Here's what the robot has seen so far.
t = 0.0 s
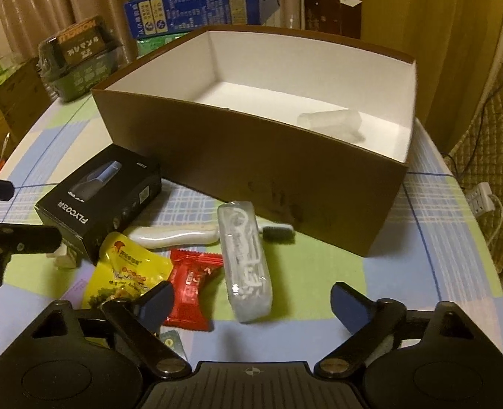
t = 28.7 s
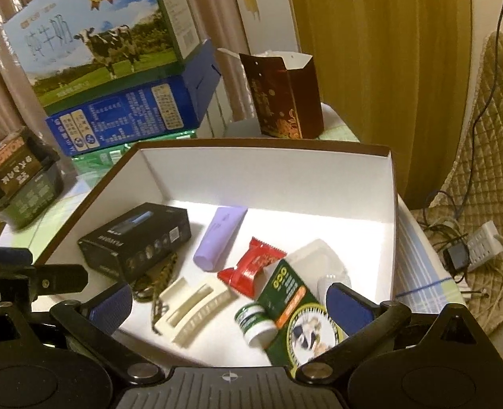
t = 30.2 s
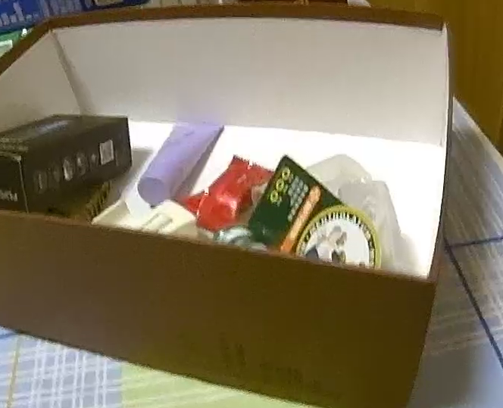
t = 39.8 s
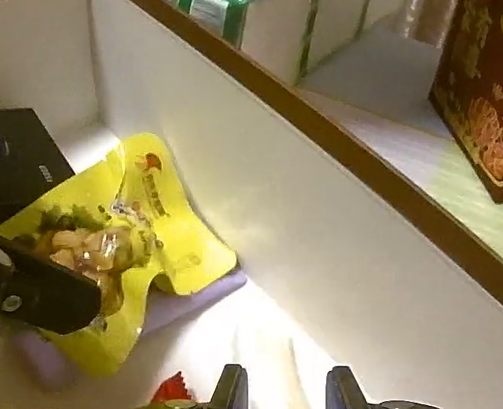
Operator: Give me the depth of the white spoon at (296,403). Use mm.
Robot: ~241 mm
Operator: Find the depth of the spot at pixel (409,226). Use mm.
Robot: ~176 mm
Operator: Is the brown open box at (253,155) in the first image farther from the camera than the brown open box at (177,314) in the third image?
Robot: No
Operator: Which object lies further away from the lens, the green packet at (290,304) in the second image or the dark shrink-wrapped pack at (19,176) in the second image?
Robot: The dark shrink-wrapped pack
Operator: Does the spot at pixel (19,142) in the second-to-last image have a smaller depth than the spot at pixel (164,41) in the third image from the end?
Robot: No
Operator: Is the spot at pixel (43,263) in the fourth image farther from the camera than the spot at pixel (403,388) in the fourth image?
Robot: No
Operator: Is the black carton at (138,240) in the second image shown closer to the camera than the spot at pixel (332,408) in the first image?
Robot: No
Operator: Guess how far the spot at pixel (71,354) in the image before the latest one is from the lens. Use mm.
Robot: ~338 mm
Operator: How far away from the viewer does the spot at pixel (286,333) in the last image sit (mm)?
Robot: ~263 mm
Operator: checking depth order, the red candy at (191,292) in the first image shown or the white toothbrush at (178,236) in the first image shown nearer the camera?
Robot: The red candy
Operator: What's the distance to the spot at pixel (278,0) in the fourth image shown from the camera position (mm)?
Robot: ~306 mm
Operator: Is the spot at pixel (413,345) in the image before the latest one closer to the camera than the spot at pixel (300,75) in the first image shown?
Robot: Yes
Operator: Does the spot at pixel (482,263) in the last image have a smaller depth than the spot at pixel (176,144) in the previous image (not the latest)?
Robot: Yes
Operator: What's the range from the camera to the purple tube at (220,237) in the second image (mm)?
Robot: ~366 mm
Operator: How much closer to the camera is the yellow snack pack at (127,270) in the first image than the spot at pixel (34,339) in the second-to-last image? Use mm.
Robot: 111 mm
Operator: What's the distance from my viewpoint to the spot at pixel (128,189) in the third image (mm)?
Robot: ~448 mm
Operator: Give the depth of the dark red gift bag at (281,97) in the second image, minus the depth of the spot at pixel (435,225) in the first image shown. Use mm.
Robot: 191 mm
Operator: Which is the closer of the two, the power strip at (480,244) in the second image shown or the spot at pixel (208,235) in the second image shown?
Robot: The spot at pixel (208,235) in the second image shown
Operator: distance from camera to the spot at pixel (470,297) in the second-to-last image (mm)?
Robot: ~331 mm
